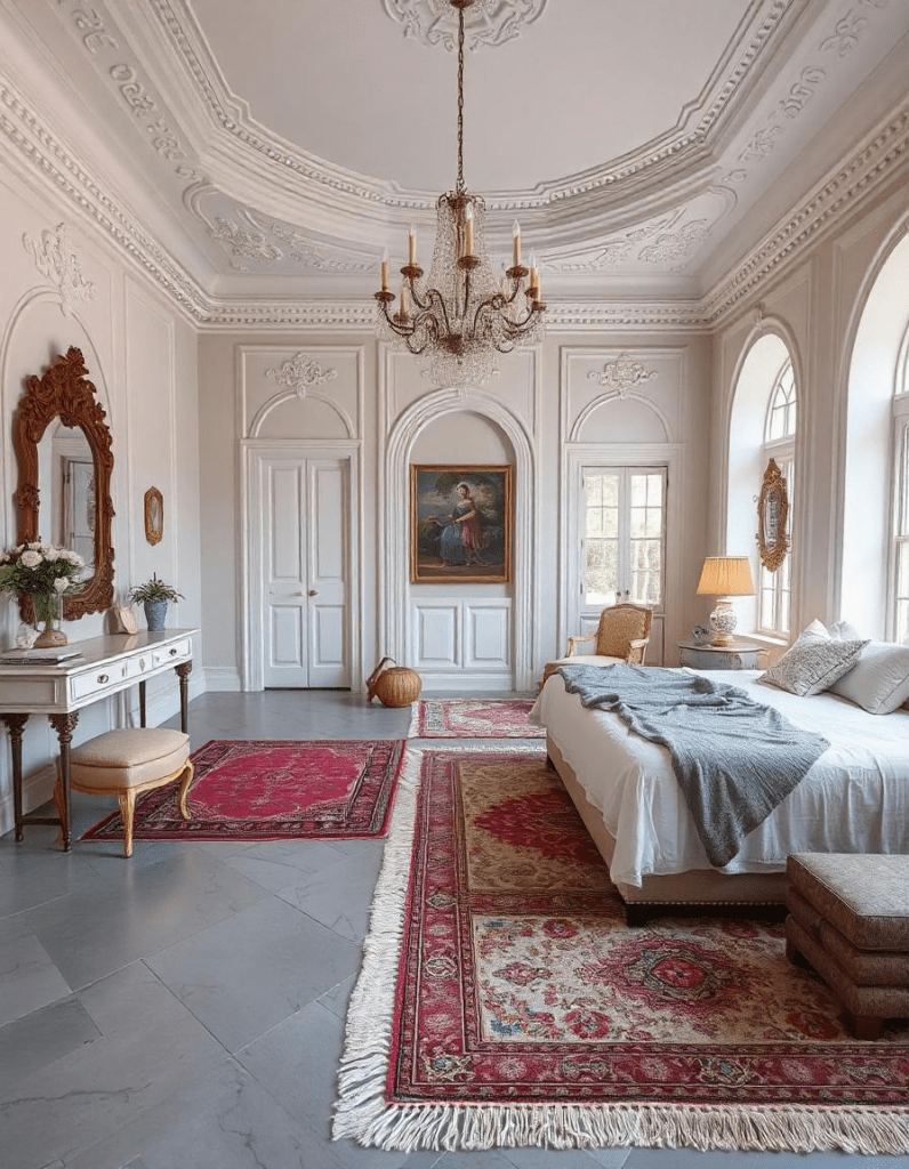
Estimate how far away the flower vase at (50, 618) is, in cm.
372.7
